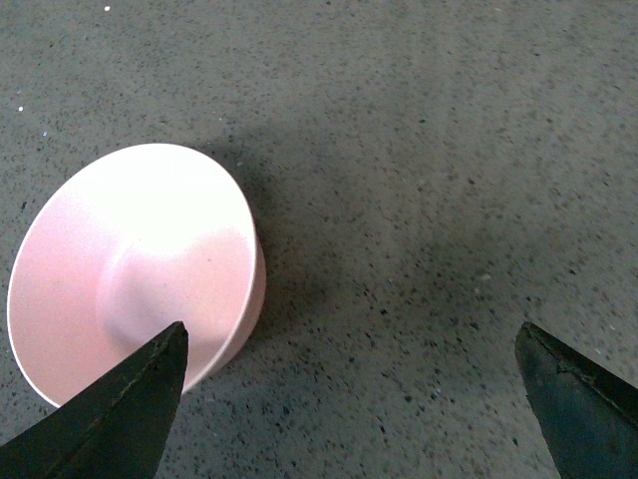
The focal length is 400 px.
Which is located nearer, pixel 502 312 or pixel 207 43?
pixel 502 312

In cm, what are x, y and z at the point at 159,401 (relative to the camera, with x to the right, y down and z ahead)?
(-3.4, 3.4, 8.5)

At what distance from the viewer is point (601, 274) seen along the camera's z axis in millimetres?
167

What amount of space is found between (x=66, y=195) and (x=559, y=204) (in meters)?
0.227

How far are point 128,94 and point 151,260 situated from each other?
0.386ft

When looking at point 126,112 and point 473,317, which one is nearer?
point 473,317

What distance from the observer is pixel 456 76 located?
211mm

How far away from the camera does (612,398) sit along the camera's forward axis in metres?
0.072

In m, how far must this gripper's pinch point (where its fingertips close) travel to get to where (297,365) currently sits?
0.087

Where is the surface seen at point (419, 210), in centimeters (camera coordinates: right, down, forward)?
(4.8, -1.6, 19.1)

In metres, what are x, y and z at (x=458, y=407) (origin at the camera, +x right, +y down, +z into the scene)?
(0.057, 0.067, 0.161)

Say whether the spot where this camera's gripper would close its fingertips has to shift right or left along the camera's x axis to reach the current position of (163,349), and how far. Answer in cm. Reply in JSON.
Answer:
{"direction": "left", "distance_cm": 4.2}

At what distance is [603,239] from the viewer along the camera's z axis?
0.563 feet

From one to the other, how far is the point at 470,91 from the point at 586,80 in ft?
0.183

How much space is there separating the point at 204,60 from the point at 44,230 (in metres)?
0.139

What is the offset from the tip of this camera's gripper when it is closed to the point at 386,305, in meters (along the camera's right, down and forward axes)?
(0.022, 0.005, 0.079)

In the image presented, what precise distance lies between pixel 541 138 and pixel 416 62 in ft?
0.256

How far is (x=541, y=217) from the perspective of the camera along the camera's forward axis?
179 mm

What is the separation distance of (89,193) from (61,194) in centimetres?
1.2

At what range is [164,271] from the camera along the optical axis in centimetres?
20.6

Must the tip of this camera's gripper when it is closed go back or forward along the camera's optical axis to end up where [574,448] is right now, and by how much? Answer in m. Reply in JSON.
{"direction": "back", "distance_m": 0.020}

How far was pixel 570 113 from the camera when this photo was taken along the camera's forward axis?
0.193 m

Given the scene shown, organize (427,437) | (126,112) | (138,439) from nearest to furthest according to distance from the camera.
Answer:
(138,439)
(427,437)
(126,112)

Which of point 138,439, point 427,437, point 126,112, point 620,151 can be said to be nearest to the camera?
point 138,439

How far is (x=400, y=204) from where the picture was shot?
0.193 metres

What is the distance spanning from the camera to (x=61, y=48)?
0.280 meters

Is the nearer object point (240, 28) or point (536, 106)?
point (536, 106)
